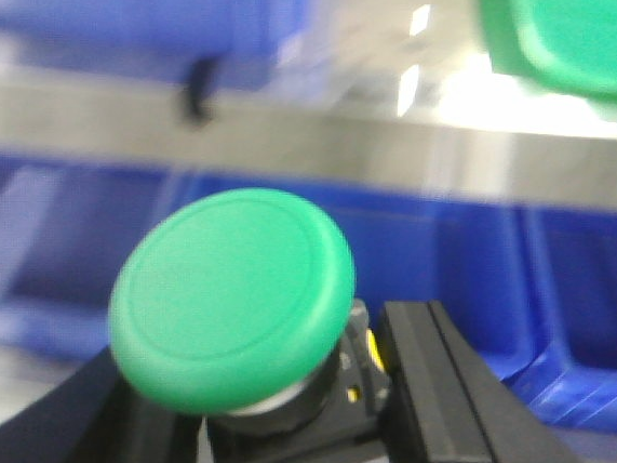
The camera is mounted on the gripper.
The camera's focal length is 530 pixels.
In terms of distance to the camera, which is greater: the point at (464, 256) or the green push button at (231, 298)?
The point at (464, 256) is deeper.
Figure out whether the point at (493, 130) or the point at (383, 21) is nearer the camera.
Closer: the point at (493, 130)
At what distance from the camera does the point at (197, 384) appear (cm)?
Approximately 7.4 cm.
